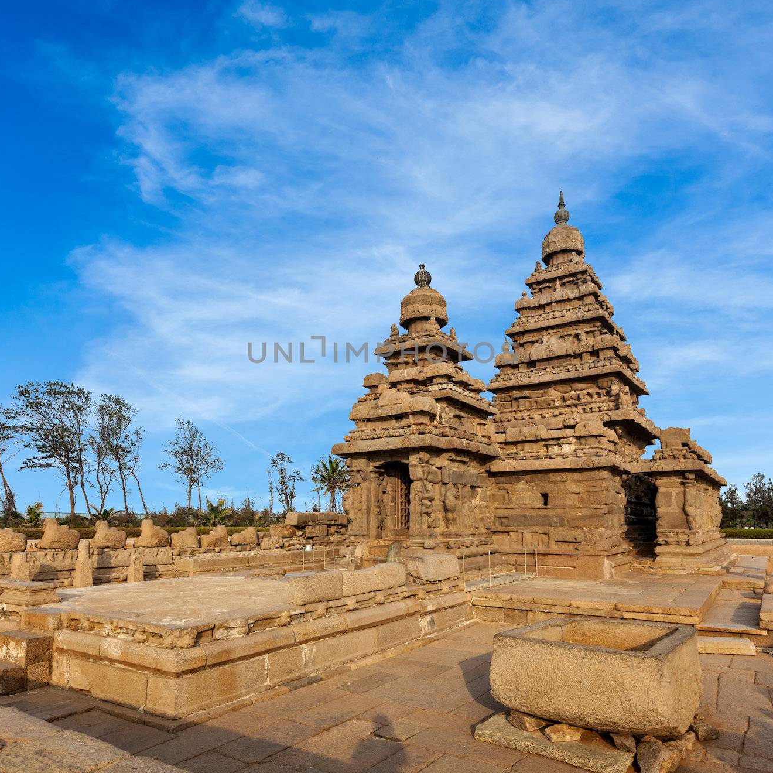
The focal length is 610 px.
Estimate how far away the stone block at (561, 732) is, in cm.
458.2
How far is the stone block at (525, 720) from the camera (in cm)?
474.6
